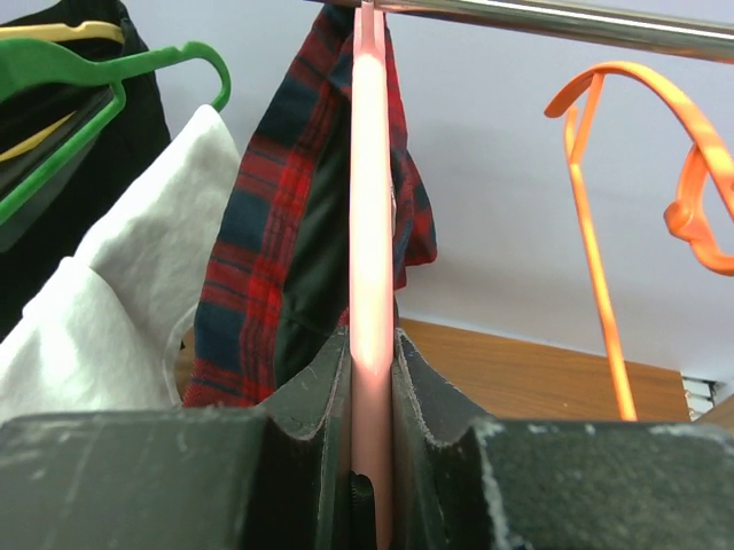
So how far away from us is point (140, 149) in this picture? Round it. approximately 0.39 metres
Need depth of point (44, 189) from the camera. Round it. approximately 0.32 metres
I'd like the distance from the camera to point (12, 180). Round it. approximately 0.32 metres
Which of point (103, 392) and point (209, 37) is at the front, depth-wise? point (103, 392)
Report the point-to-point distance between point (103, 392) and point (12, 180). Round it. approximately 0.17 metres
